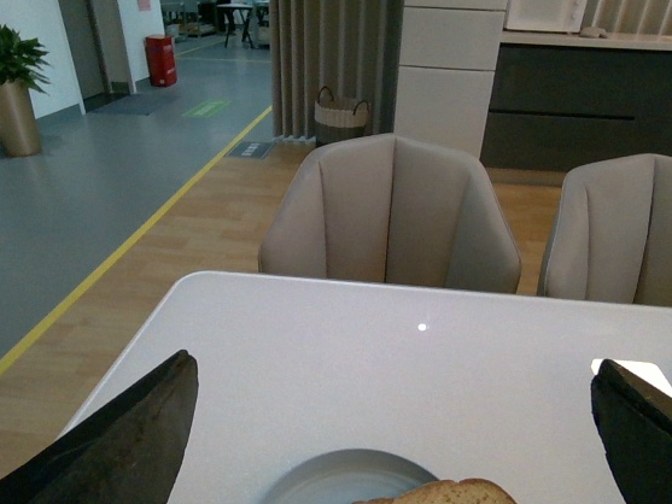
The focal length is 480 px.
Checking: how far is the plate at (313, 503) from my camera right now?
17.3 in.
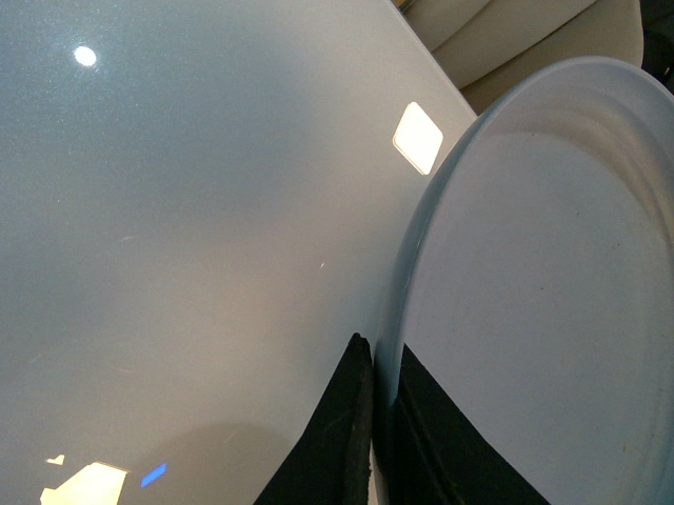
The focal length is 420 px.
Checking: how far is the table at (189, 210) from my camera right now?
13.8 in.
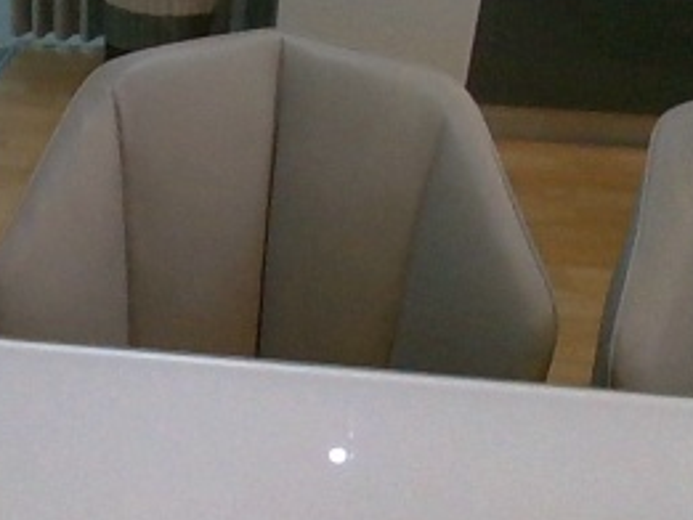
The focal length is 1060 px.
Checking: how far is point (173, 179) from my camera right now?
35.0 in.
